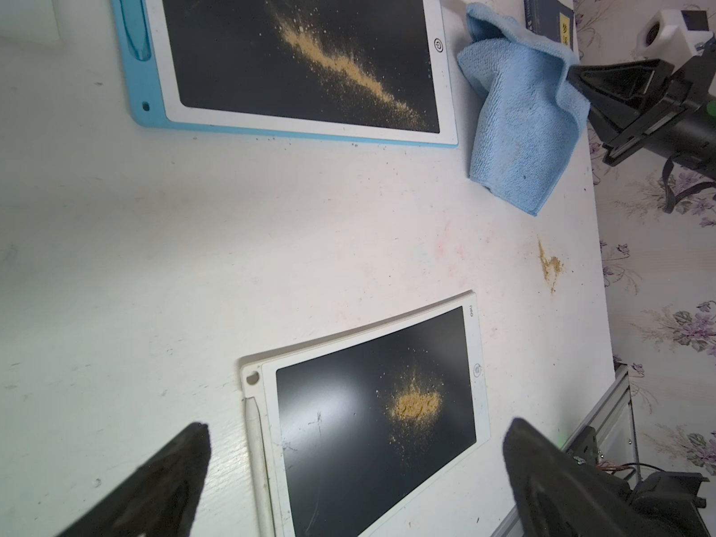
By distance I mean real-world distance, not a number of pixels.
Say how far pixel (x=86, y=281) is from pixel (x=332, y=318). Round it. approx. 15 cm
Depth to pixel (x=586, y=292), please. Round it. approx. 52 cm
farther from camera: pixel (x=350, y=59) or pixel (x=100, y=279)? pixel (x=350, y=59)
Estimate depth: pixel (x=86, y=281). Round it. approx. 15 cm
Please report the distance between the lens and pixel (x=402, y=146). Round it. approx. 28 cm
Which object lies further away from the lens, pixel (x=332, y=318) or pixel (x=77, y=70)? pixel (x=332, y=318)
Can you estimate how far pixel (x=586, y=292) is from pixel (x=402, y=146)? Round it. approx. 45 cm
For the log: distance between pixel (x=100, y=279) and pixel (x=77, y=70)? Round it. approx. 10 cm
